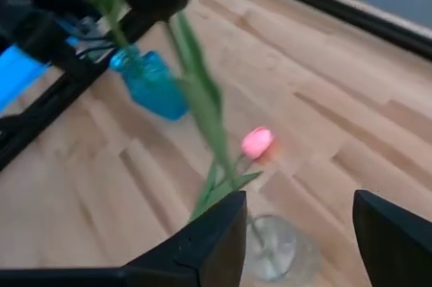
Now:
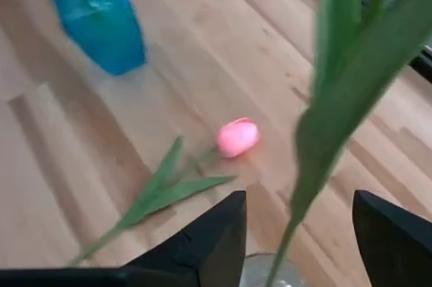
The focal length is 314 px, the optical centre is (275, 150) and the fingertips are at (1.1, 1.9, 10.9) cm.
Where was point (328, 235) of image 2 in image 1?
[337, 201]
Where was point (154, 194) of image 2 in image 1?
[208, 195]
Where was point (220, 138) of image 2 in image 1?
[244, 147]
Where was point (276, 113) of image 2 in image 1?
[285, 116]
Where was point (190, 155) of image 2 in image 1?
[228, 162]
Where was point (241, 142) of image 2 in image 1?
[260, 145]
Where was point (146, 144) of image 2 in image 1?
[200, 163]
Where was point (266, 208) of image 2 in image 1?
[287, 189]
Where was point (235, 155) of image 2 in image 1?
[258, 155]
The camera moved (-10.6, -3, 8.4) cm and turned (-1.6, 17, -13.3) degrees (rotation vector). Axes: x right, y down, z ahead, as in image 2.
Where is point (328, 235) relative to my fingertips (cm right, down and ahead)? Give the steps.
Match in image 1: (337, 201)
Lens distortion: small
Corrected for the turn = (337, 201) rotated by (1.6, -17, 13.3) degrees = (231, 194)
Disparity in x = 231 - 328 = -97 px
Pixels from centre = 231 - 275 = -44 px
Depth = (focal length * move right - pixels from centre * move ahead) / disparity = (314 * (-10.6) - (-44) * 8.4) / (-97) = (-3328.4 - (-369.6)) / (-97) = -2958.8 / (-97) = 30.5 cm
Right of the camera = (x - centre x) * depth / focal length = (328 - 275) * 30.5 / 314 = 5.1 cm
Down from the camera = (y - centre y) * depth / focal length = (235 - 150) * 30.5 / 314 = 8.3 cm
From the fingertips = (right, down, depth) - fingertips = (5.1, 8.3, 30.5) - (1.1, 1.9, 10.9) = (4.0, 6.4, 19.6) cm
Between the fingers? no
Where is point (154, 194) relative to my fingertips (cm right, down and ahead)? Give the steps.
Match in image 1: (208, 195)
Lens distortion: small
Corrected for the turn = (208, 195) rotated by (1.6, -17, 13.3) degrees = (93, 161)
Disparity in x = 93 - 154 = -61 px
Pixels from centre = 93 - 275 = -182 px
Depth = (focal length * move right - pixels from centre * move ahead) / disparity = (314 * (-10.6) - (-182) * 8.4) / (-61) = (-3328.4 - (-1528.8)) / (-61) = -1799.6 / (-61) = 29.5 cm
Right of the camera = (x - centre x) * depth / focal length = (154 - 275) * 29.5 / 314 = -11.4 cm
Down from the camera = (y - centre y) * depth / focal length = (194 - 150) * 29.5 / 314 = 4.1 cm
From the fingertips = (right, down, depth) - fingertips = (-11.4, 4.1, 29.5) - (1.1, 1.9, 10.9) = (-12.5, 2.2, 18.6) cm
Between the fingers? no
